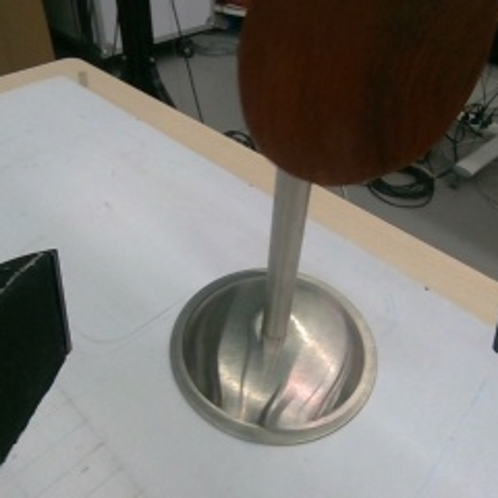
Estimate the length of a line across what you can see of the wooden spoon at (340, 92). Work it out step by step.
Real span ≈ 7.2 cm
Edge pixels: (241, 92), (469, 92)
Span in pixels = 469 - 241 = 228 px
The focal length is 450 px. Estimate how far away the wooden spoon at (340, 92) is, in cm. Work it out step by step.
Depth = focal length * real span / span in pixels = 450 * 7.2 / 228 = 14.2 cm
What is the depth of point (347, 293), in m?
0.366
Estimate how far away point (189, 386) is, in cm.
30.0
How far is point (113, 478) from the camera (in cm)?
25.9
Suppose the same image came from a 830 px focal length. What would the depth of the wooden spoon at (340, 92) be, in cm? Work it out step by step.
Depth = focal length * real span / span in pixels = 830 * 7.2 / 228 = 26.2 cm
